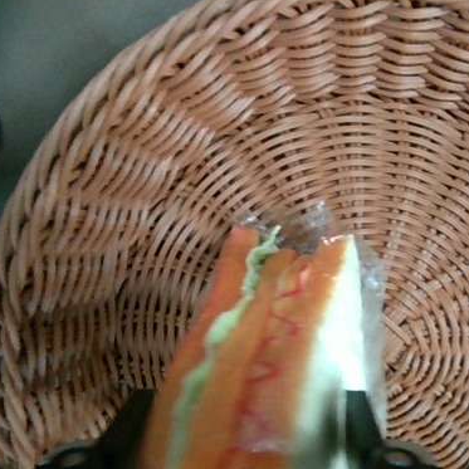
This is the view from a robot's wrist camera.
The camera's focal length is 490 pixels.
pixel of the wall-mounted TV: Not in frame.
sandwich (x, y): column 273, row 364
